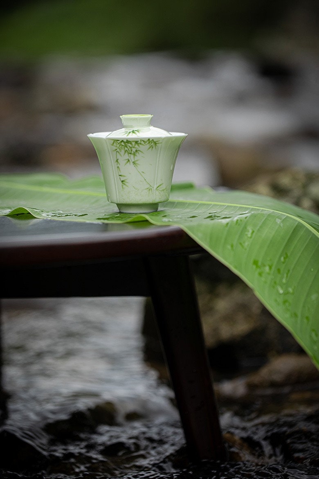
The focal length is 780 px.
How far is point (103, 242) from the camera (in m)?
0.65
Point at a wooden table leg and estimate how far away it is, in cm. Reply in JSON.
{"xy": [186, 353], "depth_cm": 80.3}
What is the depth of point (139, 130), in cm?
74.7
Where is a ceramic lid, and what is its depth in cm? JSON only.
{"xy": [138, 127], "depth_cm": 75.3}
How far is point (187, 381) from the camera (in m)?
0.81
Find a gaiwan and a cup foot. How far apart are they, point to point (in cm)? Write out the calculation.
Gaiwan: pixel (137, 163), depth ≈ 74.5 cm
Cup foot: pixel (138, 207), depth ≈ 75.4 cm
Difference across the image ≈ 4.2 cm
Depth difference = 75.4 - 74.5 = 0.9 cm
Distance = sqrt(difference across the image^2 + depth difference^2) = sqrt(4.2^2 + 0.9^2) = 4.3 cm
